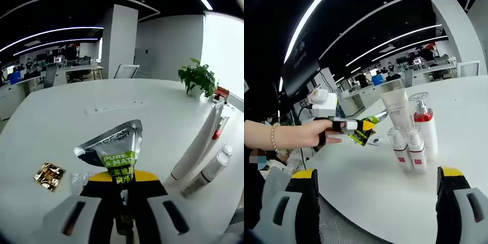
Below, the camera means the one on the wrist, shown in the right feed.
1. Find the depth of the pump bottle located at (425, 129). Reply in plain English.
Relative to the camera, the pump bottle located at (425, 129) sits at a depth of 0.190 m.
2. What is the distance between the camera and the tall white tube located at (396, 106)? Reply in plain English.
The camera depth at the tall white tube located at (396, 106) is 0.218 m.
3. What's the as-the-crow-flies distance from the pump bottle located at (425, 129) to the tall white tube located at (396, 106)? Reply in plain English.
Measured in 3D, the distance from the pump bottle located at (425, 129) to the tall white tube located at (396, 106) is 0.077 m.
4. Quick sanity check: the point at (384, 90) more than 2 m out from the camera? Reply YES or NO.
YES
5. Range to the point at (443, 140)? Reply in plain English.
The distance between the lens and the point at (443, 140) is 0.254 m.
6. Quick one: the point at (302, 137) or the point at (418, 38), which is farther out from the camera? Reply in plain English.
Comparing the point at (302, 137) and the point at (418, 38), the more distant object is the point at (418, 38).
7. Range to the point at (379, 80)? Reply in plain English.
The z-distance from the camera to the point at (379, 80) is 2.843 m.
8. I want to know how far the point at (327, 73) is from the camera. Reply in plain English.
Relative to the camera, the point at (327, 73) sits at a depth of 4.398 m.
